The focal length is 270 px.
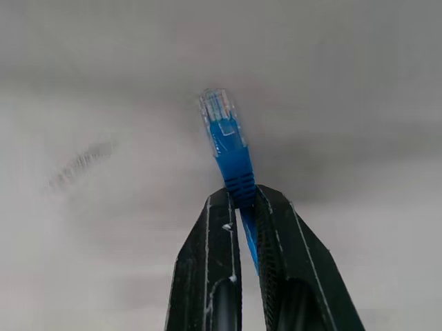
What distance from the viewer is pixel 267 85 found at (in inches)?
3.75

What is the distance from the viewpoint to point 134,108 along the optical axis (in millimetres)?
92

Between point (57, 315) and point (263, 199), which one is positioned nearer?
point (263, 199)

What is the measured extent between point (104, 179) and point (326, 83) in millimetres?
88

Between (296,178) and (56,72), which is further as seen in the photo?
(296,178)

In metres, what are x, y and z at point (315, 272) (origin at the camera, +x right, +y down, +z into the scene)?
(0.022, 0.024, 0.061)

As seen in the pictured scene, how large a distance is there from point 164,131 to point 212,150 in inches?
0.72

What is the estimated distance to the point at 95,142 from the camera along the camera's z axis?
3.75 inches

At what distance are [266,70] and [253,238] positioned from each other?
0.058m

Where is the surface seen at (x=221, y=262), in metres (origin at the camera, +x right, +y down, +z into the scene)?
(0.001, 0.022, 0.062)

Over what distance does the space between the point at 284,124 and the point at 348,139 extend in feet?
0.088

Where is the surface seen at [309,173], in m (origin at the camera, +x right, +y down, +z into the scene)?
(0.036, 0.003, 0.106)

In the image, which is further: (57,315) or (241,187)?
(57,315)

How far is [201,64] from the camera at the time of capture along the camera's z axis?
9.0cm

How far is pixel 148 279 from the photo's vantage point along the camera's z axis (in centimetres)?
11.1

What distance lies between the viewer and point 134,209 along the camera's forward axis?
10.4cm

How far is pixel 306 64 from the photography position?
9.5 cm

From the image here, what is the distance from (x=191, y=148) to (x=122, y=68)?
35 mm

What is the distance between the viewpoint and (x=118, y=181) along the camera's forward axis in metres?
0.100

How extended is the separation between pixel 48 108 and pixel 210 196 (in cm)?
6.1

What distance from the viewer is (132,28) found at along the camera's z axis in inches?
3.32
